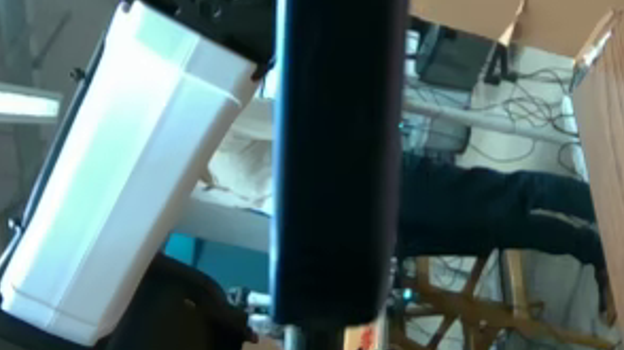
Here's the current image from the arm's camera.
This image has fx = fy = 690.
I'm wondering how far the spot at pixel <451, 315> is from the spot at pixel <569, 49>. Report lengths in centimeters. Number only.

186.9

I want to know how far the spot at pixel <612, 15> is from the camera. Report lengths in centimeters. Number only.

76.8

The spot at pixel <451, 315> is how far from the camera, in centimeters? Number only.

255.2

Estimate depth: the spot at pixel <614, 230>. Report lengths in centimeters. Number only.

66.9

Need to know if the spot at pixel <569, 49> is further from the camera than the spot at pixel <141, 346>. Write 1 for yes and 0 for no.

1

